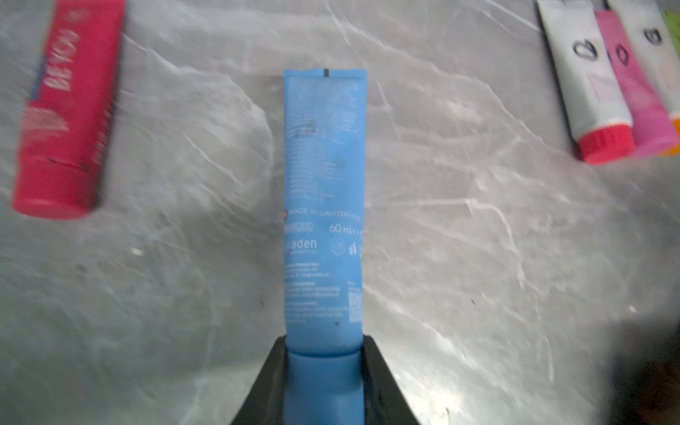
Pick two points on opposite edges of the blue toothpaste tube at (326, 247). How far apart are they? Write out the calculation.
True size ~ 3.0 cm
Endpoints: (284, 247), (361, 247)
Apparent size = 361 - 284 = 77 px
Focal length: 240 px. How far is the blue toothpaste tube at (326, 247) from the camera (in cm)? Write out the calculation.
Distance = focal length * true size / apparent size = 240 * 3.0 / 77 = 9.4 cm
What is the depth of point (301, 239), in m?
0.09
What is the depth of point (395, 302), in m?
0.16
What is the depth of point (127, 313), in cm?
13.9
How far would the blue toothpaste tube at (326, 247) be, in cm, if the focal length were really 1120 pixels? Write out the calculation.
Distance = focal length * true size / apparent size = 1120 * 3.0 / 77 = 43.6 cm
